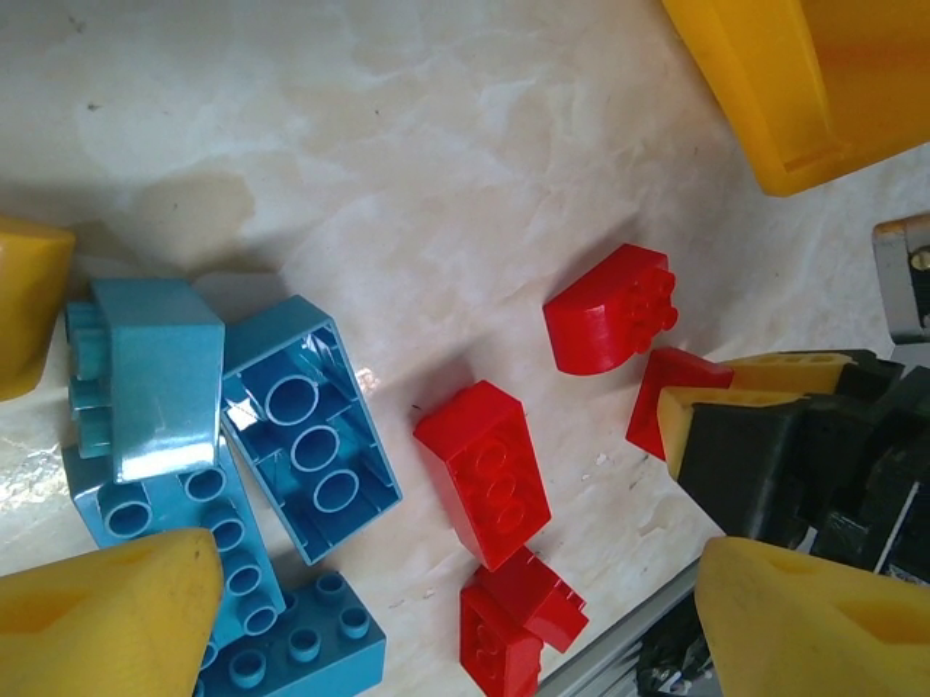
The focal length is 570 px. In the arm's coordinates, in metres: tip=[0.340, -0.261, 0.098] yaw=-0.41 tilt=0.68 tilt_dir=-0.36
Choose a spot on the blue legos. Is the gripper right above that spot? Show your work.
Blue legos: pixel (291, 437)
Where the gripper would land: (302, 416)
Error right in the picture ≈ -0.003 m
Error up in the picture ≈ -0.005 m
Picture right, in the arm's axes = (cos(yaw), sin(yaw)) = (cos(-0.41), sin(-0.41)) = (0.917, -0.399)
Picture up, in the arm's axes = (-sin(yaw), cos(yaw)) = (0.399, 0.917)
Move = error right * picture right + error up * picture up = -0.003 * (0.917, -0.399) + (-0.005) * (0.399, 0.917) = (-0.005, -0.003) m
New position = tip + move = (0.340, -0.261) + (-0.005, -0.003) = (0.335, -0.264) m
Length of the move = sqrt((-0.005)^2 + (-0.003)^2) = 0.006 m
Lined up (within 0.02 m)? 0.006 < 0.02, so yes
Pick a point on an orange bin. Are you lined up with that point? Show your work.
Orange bin: pixel (814, 89)
Where the gripper would land: (302, 416)
Error right in the picture ≈ 0.171 m
Error up in the picture ≈ 0.072 m
Picture right, in the arm's axes = (cos(yaw), sin(yaw)) = (cos(-0.41), sin(-0.41)) = (0.917, -0.399)
Picture up, in the arm's axes = (-sin(yaw), cos(yaw)) = (0.399, 0.917)
Move = error right * picture right + error up * picture up = 0.171 * (0.917, -0.399) + 0.072 * (0.399, 0.917) = (0.186, -0.002) m
New position = tip + move = (0.340, -0.261) + (0.186, -0.002) = (0.526, -0.263) m
Length of the move = sqrt(0.186^2 + (-0.002)^2) = 0.186 m
Lined up (within 0.02 m)? 0.186 >= 0.02, so no
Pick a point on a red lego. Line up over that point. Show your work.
Red lego: pixel (487, 472)
Where the gripper would land: (302, 416)
Error right in the picture ≈ 0.060 m
Error up in the picture ≈ -0.043 m
Picture right, in the arm's axes = (cos(yaw), sin(yaw)) = (cos(-0.41), sin(-0.41)) = (0.917, -0.399)
Picture up, in the arm's axes = (-sin(yaw), cos(yaw)) = (0.399, 0.917)
Move = error right * picture right + error up * picture up = 0.060 * (0.917, -0.399) + (-0.043) * (0.399, 0.917) = (0.038, -0.063) m
New position = tip + move = (0.340, -0.261) + (0.038, -0.063) = (0.378, -0.324) m
Length of the move = sqrt(0.038^2 + (-0.063)^2) = 0.074 m
Lined up before the move (within 0.02 m)? 0.074 >= 0.02, so no
